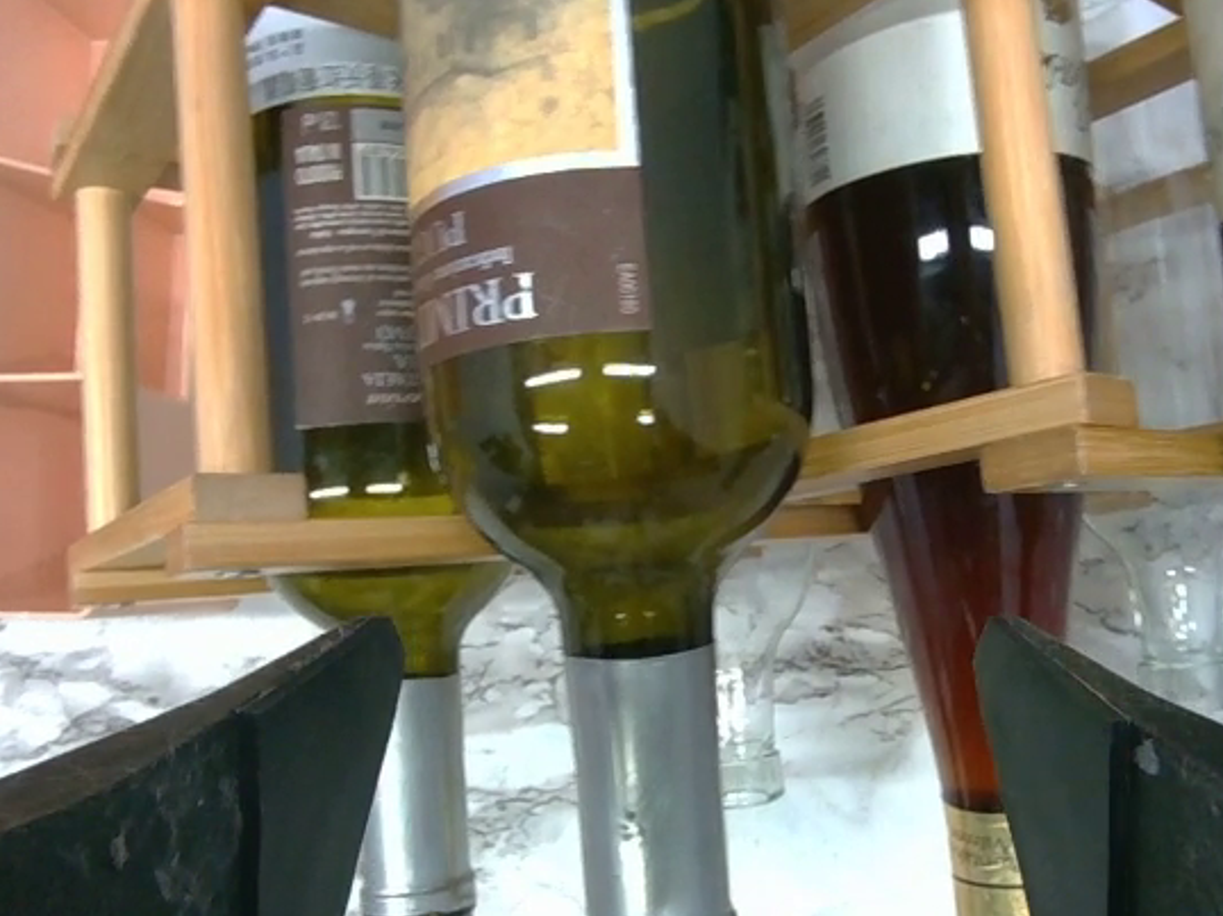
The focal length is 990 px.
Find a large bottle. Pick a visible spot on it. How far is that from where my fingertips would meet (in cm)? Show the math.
Where the fingertips would meet: at (690, 639), depth: about 14.9 cm
Large bottle: at (596, 73), depth: about 15.5 cm
Forward = object depth - fingertip depth = 15.5 - 14.9 = 0.6 cm
Right of the fingertips: about -1.5 cm
Down from the fingertips: about -8.8 cm
Straight-line distance = sqrt(forward^2 + right^2 + down^2) = sqrt(0.6^2 + (-1.5)^2 + (-8.8)^2) = 8.9 cm
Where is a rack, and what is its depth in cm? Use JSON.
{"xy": [1051, 437], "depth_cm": 16.4}
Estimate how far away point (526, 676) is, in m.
0.41
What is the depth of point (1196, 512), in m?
0.38
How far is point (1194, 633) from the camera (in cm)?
37.0
